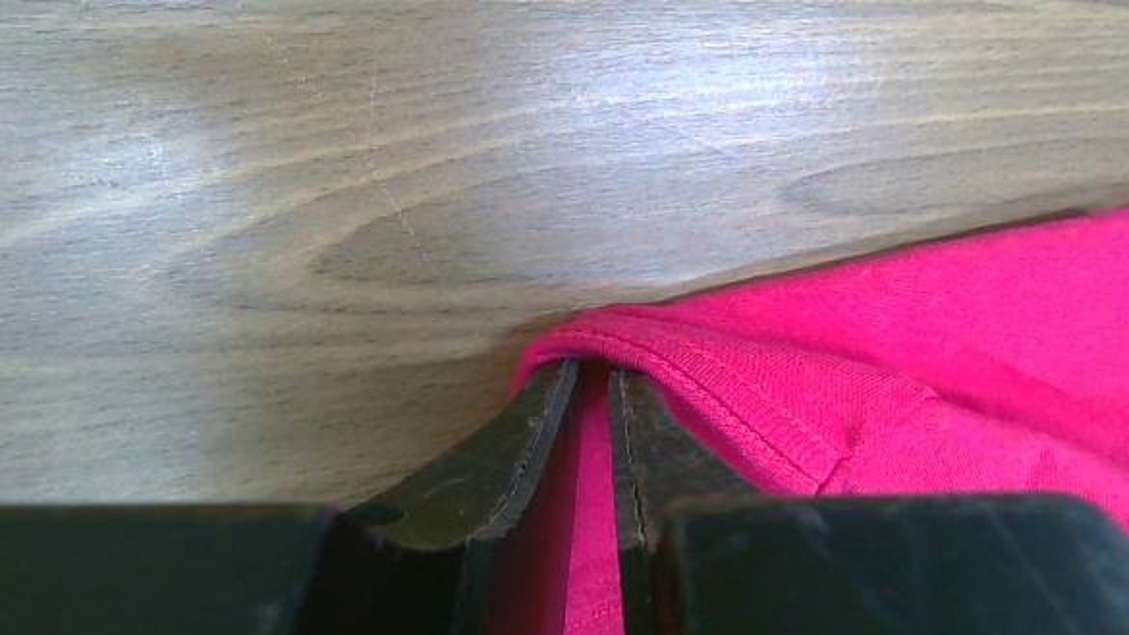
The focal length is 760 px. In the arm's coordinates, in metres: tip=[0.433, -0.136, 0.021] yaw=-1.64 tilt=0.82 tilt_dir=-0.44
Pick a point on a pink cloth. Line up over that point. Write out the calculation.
Pink cloth: at (1056, 356)
Going straight down, the gripper lands at: (593, 371)
Gap right in the image ≈ 0.120 m
Gap up in the image ≈ -0.008 m
Image right, in the arm's axes = (cos(yaw), sin(yaw)) = (cos(-1.64), sin(-1.64)) = (-0.069, -0.998)
Image up, in the arm's axes = (-sin(yaw), cos(yaw)) = (0.998, -0.069)
Move = gap right · image right + gap up · image up = 0.120 · (-0.069, -0.998) + (-0.008) · (0.998, -0.069) = (-0.016, -0.119) m
New position = tip + move = (0.433, -0.136) + (-0.016, -0.119) = (0.417, -0.255) m
Distance to move = √((-0.016)² + (-0.119)²) = 0.120 m
Lined up already (within 0.02 m)? 0.120 ≥ 0.02, so no
